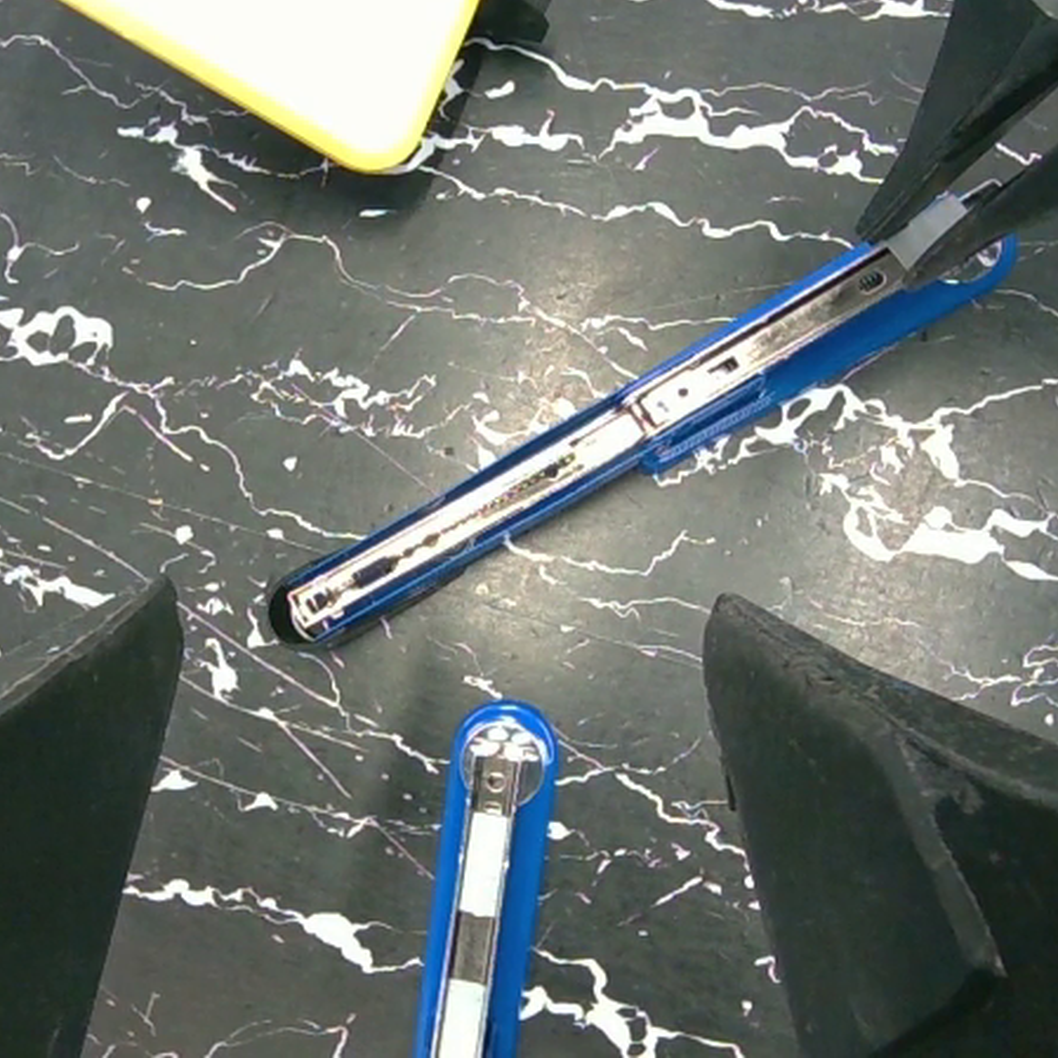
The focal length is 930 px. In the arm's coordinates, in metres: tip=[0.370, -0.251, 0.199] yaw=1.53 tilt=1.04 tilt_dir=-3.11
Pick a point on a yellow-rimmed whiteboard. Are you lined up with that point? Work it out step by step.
Yellow-rimmed whiteboard: pixel (331, 31)
Where the gripper would land, going straight down: (500, 639)
Gap right in the picture ~ -0.054 m
Gap up in the picture ~ 0.205 m
Picture right, in the arm's axes = (cos(yaw), sin(yaw)) = (cos(1.53), sin(1.53)) = (0.041, 0.999)
Picture up, in the arm's axes = (-sin(yaw), cos(yaw)) = (-0.999, 0.041)
Move = gap right * picture right + gap up * picture up = -0.054 * (0.041, 0.999) + 0.205 * (-0.999, 0.041) = (-0.207, -0.046) m
Target = tip + move = (0.370, -0.251) + (-0.207, -0.046) = (0.163, -0.297) m
Distance to move = sqrt((-0.207)**2 + (-0.046)**2) = 0.212 m
Lined up (within 0.02 m)? 0.212 >= 0.02, so no
